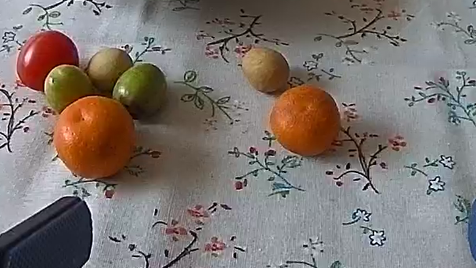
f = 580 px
**Which side of the orange near (304, 121) is the red tomato near (47, 50) not on, right or left?
Options: left | right**
right

**From the camera's view, a person staring at the red tomato near (47, 50) hears 'look at the orange near (304, 121)'. Which way do they turn, left or right?
Options: right | left**
right

**Sorting the red tomato near (47, 50) and the orange near (304, 121) by pixel row counted from the top, smallest first, which ends up first in the list: the red tomato near (47, 50) or the orange near (304, 121)?
Options: the red tomato | the orange**
the red tomato

